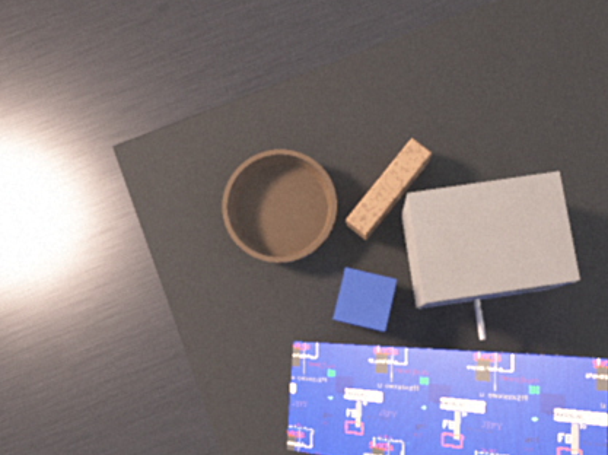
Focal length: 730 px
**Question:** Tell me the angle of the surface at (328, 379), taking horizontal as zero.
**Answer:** 32 deg

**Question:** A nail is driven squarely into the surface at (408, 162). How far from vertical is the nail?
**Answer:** 1 deg

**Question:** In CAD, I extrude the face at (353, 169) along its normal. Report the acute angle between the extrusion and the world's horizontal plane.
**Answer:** 90 deg

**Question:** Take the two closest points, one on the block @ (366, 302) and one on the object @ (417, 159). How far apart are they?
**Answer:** 23 mm

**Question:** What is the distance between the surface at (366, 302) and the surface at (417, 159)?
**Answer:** 97 mm

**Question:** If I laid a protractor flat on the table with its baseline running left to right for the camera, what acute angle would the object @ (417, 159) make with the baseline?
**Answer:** 51 deg

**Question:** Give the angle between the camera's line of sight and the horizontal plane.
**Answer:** 80 deg

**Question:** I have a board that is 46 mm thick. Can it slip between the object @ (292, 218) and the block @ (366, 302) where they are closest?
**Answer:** No

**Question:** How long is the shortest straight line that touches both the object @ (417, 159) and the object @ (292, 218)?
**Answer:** 8 mm

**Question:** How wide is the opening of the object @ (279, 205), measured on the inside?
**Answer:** 67 mm

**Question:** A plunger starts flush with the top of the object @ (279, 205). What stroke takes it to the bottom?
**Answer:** 14 mm

